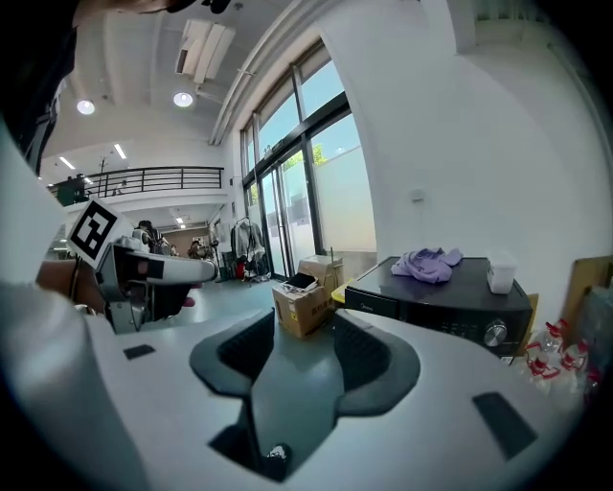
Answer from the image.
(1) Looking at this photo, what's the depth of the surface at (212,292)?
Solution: 8.6 ft
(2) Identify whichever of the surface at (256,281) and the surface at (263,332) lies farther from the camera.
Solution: the surface at (256,281)
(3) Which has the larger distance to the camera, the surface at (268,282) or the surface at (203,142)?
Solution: the surface at (203,142)
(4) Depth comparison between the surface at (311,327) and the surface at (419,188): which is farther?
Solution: the surface at (311,327)
